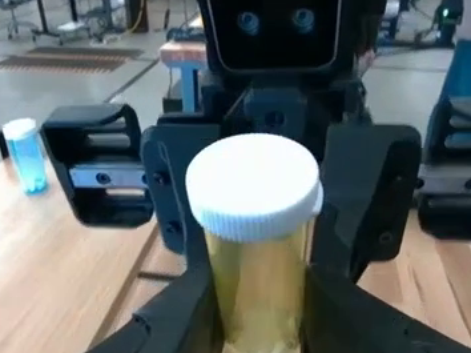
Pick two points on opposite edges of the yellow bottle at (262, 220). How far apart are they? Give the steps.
Actual span ~ 5.4 cm
Endpoints: (241, 134), (295, 350)
Span in pixels = sqrt((295 - 241)**2 + (350 - 134)**2) = 223 px
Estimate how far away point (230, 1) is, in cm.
15.2
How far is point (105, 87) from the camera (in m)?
3.857
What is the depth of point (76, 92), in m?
3.783
